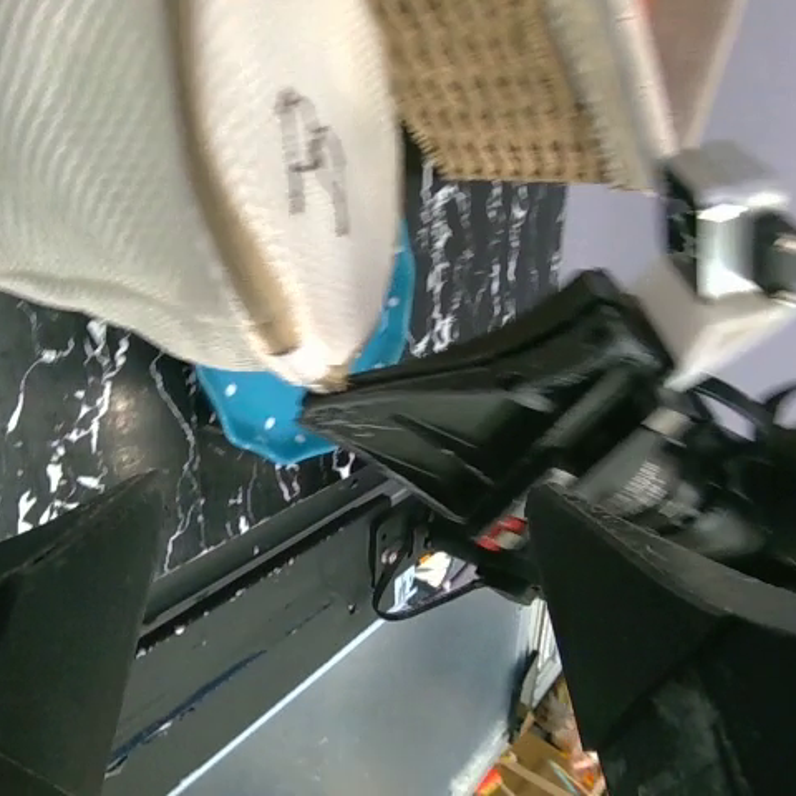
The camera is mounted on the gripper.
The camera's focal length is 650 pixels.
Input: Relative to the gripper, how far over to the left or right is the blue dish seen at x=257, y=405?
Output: Should be 0.061 meters left.
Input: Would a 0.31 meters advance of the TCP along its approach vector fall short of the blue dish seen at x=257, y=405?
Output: No.
